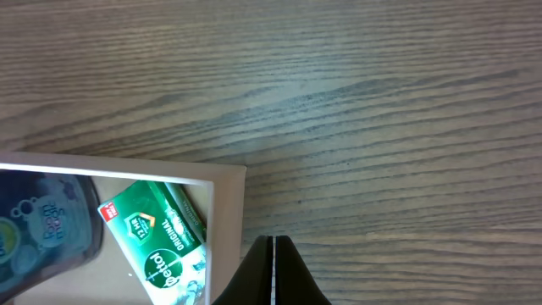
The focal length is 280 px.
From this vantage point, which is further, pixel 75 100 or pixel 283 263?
pixel 75 100

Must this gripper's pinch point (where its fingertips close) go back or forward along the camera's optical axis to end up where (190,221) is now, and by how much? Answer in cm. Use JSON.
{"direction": "forward", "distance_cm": 9.8}

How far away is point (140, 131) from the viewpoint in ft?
0.715

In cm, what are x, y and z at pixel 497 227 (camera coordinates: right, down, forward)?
(17.5, 5.8, 20.8)

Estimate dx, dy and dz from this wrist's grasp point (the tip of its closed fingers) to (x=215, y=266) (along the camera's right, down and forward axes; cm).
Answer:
(-2.8, 2.7, 5.1)

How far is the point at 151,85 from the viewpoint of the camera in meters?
0.218

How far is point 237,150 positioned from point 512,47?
224 mm

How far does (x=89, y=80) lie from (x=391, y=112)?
241 millimetres

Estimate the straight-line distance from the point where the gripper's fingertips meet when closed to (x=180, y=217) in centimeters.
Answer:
11.2

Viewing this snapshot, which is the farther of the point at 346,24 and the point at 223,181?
the point at 346,24

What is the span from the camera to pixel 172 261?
184 mm

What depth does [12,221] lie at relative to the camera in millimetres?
158

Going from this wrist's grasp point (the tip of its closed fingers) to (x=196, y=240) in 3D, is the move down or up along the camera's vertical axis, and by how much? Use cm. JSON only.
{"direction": "down", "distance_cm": 2.6}

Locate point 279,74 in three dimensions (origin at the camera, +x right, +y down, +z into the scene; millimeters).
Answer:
(9, -59, 214)

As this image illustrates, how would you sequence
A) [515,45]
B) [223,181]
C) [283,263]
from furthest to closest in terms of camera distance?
[515,45]
[223,181]
[283,263]

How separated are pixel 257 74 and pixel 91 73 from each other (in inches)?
5.28

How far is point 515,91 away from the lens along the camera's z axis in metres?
0.207

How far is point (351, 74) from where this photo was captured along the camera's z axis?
0.211 m

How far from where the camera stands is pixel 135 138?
0.218 metres

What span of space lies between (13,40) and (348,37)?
26.8 cm

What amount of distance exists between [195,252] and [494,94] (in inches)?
9.85

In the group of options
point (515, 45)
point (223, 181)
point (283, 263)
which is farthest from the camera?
point (515, 45)

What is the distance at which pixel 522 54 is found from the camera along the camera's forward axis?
20.6cm

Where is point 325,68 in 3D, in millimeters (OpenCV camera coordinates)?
(44, -64, 212)

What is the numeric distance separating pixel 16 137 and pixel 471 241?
370 millimetres

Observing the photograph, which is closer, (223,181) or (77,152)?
(223,181)

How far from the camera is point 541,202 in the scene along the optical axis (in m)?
0.207
